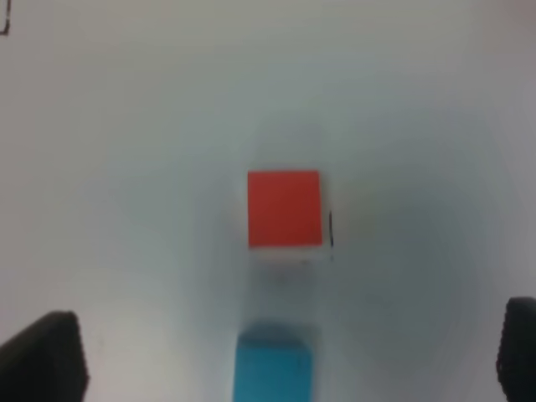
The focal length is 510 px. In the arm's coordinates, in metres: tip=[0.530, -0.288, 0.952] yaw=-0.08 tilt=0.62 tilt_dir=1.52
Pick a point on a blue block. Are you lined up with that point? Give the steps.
Blue block: at (274, 367)
Spot straight below the gripper: (268, 323)
Error right in the picture ≈ 0.003 m
Error up in the picture ≈ -0.022 m
Picture right, in the arm's axes = (cos(yaw), sin(yaw)) = (cos(-0.08), sin(-0.08)) = (0.997, -0.080)
Picture up, in the arm's axes = (-sin(yaw), cos(yaw)) = (0.080, 0.997)
Move = error right × picture right + error up × picture up = 0.003 × (0.997, -0.080) + (-0.022) × (0.080, 0.997) = (0.001, -0.022) m
Target = tip + move = (0.530, -0.288) + (0.001, -0.022) = (0.531, -0.310) m
Length of the move = √(0.001² + (-0.022)²) = 0.022 m
Lined up (within 0.02 m)? 0.022 ≥ 0.02, so no
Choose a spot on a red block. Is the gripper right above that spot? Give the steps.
Red block: at (286, 209)
Spot straight below the gripper: (268, 323)
Error right in the picture ≈ 0.008 m
Error up in the picture ≈ 0.059 m
Picture right, in the arm's axes = (cos(yaw), sin(yaw)) = (cos(-0.08), sin(-0.08)) = (0.997, -0.080)
Picture up, in the arm's axes = (-sin(yaw), cos(yaw)) = (0.080, 0.997)
Move = error right × picture right + error up × picture up = 0.008 × (0.997, -0.080) + 0.059 × (0.080, 0.997) = (0.013, 0.058) m
Target = tip + move = (0.530, -0.288) + (0.013, 0.058) = (0.543, -0.230) m
Length of the move = √(0.013² + 0.058²) = 0.059 m
Lined up (within 0.02 m)? 0.059 ≥ 0.02, so no
